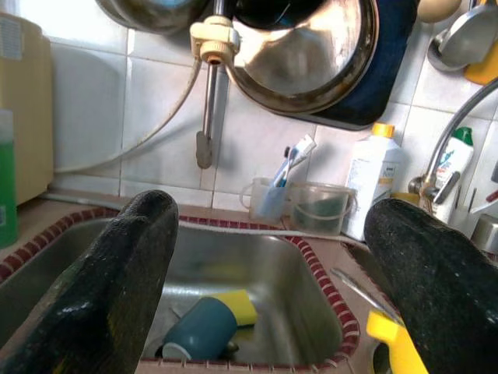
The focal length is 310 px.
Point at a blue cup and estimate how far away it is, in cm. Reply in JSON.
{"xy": [203, 333], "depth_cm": 45.2}
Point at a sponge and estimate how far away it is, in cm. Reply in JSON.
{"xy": [237, 300], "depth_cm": 59.2}
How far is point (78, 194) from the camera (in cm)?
61.7
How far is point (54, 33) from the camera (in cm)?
56.9
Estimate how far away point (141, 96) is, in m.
0.609
